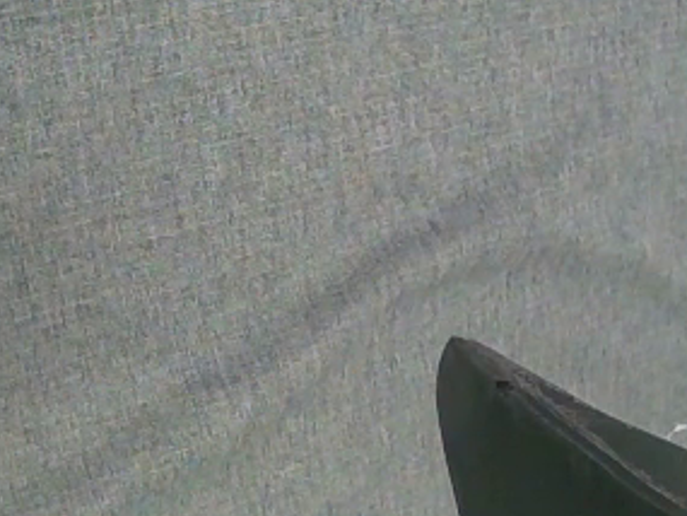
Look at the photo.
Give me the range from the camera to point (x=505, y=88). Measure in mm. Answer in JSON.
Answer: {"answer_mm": 385}
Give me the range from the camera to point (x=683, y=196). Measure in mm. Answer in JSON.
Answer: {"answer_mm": 466}
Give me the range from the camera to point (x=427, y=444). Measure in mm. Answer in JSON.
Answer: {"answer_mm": 404}
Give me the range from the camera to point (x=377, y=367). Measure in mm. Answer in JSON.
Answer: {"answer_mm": 377}
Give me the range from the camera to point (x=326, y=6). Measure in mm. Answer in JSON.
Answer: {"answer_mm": 327}
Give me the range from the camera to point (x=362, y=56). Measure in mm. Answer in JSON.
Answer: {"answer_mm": 341}
